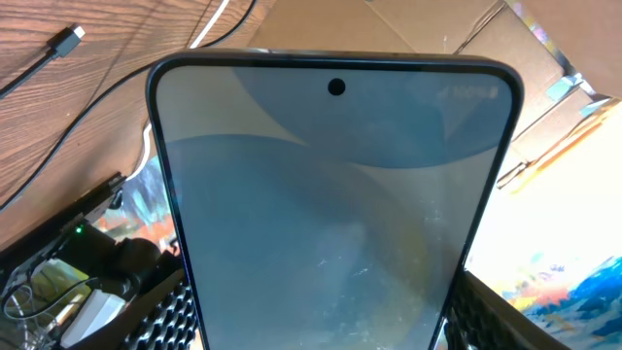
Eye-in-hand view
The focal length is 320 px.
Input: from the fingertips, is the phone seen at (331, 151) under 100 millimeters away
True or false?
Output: True.
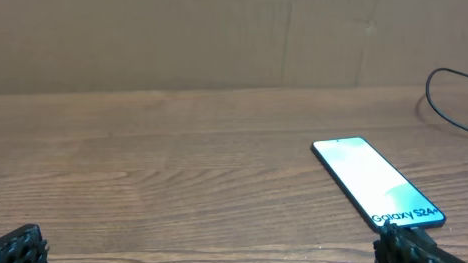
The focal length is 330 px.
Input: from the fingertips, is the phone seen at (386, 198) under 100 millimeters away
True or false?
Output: False.
